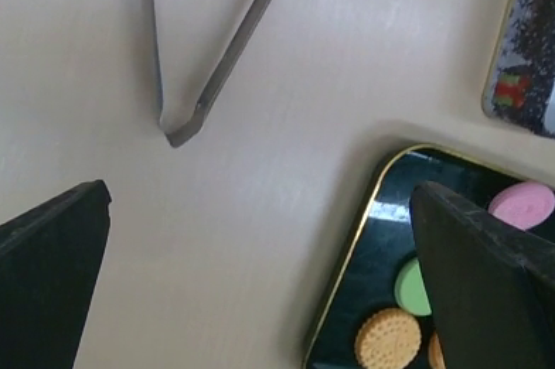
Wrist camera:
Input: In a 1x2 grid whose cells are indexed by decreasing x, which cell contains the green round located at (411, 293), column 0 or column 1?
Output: column 0
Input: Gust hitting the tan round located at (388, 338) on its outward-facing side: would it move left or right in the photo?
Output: left
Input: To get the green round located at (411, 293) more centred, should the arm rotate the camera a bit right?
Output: yes
